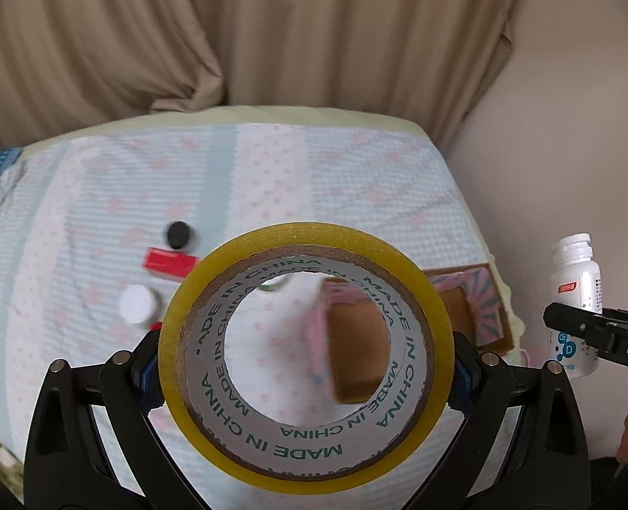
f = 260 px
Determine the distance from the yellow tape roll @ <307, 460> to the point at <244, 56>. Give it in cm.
About 78.1 cm.

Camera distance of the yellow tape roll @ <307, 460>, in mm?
About 79 mm.

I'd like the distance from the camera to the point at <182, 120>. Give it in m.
About 0.643 m.

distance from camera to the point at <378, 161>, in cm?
About 66.8 cm.

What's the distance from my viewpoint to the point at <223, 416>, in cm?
About 8.5 cm.

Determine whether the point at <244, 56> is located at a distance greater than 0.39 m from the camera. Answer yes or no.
Yes.

